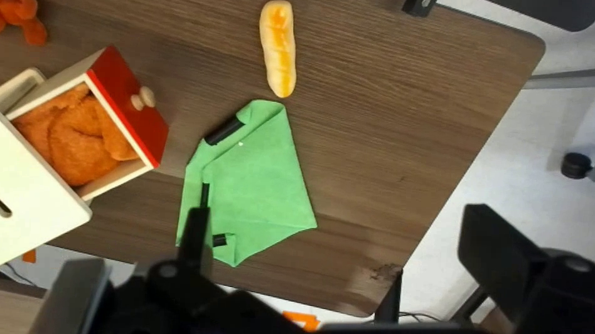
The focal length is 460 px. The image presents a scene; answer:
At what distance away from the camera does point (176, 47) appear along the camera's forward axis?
1.607 feet

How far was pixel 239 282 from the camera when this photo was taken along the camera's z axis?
0.679 meters

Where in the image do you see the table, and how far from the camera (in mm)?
[391, 110], 532 mm

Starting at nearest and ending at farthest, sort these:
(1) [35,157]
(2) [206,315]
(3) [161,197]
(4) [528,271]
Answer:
1. (2) [206,315]
2. (4) [528,271]
3. (1) [35,157]
4. (3) [161,197]

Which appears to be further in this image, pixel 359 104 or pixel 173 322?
pixel 359 104

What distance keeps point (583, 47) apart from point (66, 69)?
3.964ft

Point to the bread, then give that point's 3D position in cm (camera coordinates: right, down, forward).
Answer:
(277, 50), at (-2.1, -11.8, 46.7)

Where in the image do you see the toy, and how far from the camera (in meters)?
(4, 7), 0.446 meters

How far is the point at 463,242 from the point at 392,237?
1.571ft

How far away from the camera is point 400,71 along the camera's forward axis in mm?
509

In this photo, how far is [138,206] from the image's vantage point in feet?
1.971

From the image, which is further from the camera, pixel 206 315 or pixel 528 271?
pixel 528 271

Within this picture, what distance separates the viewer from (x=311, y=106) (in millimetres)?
528

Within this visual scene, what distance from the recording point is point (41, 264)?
1683mm

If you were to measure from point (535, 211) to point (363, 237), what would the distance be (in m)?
1.078

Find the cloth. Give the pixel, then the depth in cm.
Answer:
(260,178), 57.6 cm

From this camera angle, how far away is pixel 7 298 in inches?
24.05

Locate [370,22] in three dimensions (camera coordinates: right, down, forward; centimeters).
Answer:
(7.4, -14.8, 48.1)

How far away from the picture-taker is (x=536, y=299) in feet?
0.332

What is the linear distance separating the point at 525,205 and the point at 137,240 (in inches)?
49.34

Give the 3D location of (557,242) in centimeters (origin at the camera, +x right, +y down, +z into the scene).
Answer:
(84.2, 24.6, 156.4)

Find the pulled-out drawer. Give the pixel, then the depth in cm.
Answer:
(120, 91), 44.5 cm
